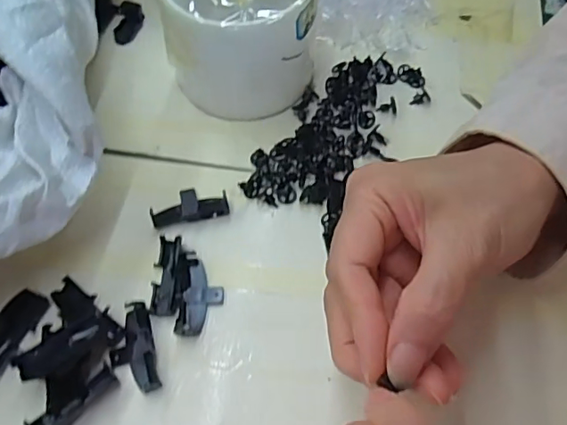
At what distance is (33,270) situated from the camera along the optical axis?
0.269 metres

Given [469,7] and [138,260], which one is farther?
[469,7]

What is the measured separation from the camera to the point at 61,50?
0.822 feet

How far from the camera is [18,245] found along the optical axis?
0.233 meters

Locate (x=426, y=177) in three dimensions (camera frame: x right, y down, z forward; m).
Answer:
(0.057, -0.014, 0.211)

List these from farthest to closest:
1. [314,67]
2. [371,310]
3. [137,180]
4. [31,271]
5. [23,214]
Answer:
[314,67], [137,180], [31,271], [23,214], [371,310]

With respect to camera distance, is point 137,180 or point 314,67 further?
point 314,67

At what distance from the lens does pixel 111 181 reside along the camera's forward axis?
0.305 metres

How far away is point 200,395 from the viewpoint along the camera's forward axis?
0.244m

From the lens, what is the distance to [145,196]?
294 mm

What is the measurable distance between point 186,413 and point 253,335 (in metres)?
0.046

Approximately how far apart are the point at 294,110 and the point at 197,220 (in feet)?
0.303

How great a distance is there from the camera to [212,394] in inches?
9.63

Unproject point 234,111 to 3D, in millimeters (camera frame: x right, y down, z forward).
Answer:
(-30, -61, 318)

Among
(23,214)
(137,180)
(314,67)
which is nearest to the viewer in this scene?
(23,214)

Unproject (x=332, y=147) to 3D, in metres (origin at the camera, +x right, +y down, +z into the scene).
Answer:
(0.028, -0.038, 0.309)

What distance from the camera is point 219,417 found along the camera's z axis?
240mm

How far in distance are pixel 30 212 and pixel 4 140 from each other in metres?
0.046

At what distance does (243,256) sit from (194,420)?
0.273 ft

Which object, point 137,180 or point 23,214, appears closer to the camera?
point 23,214

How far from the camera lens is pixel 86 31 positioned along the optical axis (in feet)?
1.001

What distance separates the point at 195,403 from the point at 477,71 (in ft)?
0.858

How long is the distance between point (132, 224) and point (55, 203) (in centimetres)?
5.1
